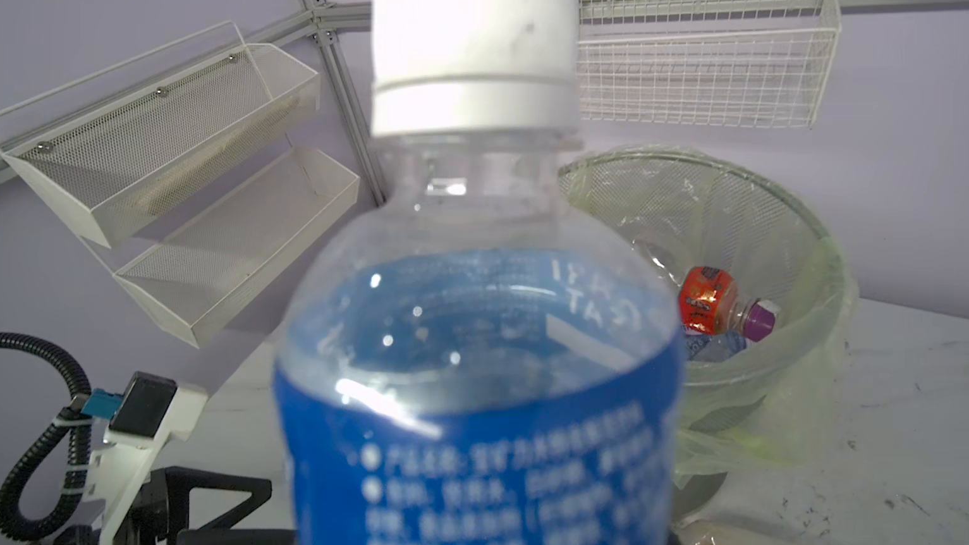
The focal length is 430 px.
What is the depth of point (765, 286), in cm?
36.6
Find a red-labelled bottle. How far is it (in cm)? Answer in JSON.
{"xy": [713, 311], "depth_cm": 35.7}
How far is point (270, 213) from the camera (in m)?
0.725
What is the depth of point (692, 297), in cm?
36.9
